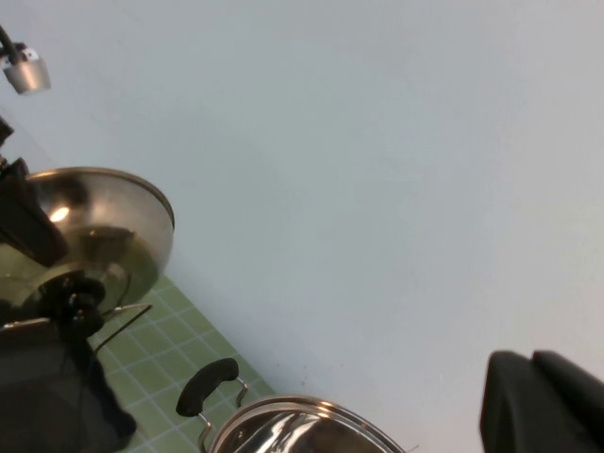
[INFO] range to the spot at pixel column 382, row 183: 607 mm.
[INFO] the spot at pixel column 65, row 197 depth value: 439 mm.
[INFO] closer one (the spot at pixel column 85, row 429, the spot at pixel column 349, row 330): The spot at pixel column 85, row 429.
